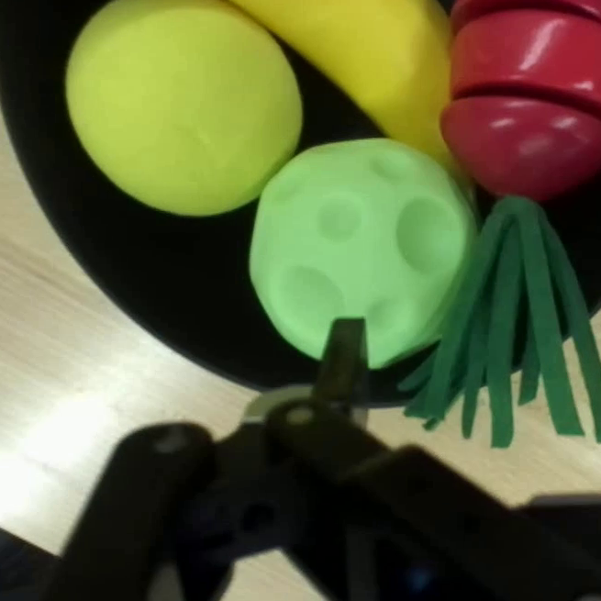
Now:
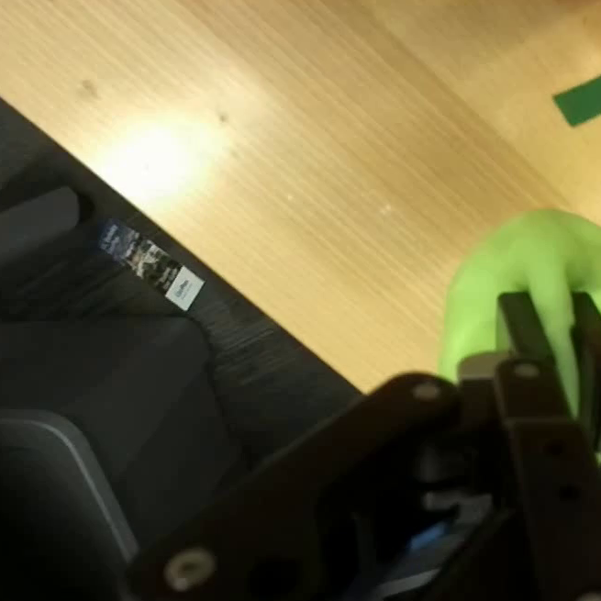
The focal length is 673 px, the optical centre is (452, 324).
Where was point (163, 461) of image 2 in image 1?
out of view
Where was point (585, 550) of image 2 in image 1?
on the gripper
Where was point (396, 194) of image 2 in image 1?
hidden
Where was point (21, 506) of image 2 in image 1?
out of view
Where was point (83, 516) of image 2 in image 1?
out of view
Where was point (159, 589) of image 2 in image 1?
on the gripper
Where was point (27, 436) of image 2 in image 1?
out of view
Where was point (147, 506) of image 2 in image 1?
out of view
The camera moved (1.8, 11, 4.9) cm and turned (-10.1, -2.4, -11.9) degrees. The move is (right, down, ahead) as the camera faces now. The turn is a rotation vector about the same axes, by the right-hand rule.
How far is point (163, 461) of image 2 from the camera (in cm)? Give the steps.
In image 1: out of view, so can't triangulate
Depth ≈ 114.1 cm
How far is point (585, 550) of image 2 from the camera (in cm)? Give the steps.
In image 1: it moves with the camera, so can't triangulate
Depth ≈ 7.5 cm
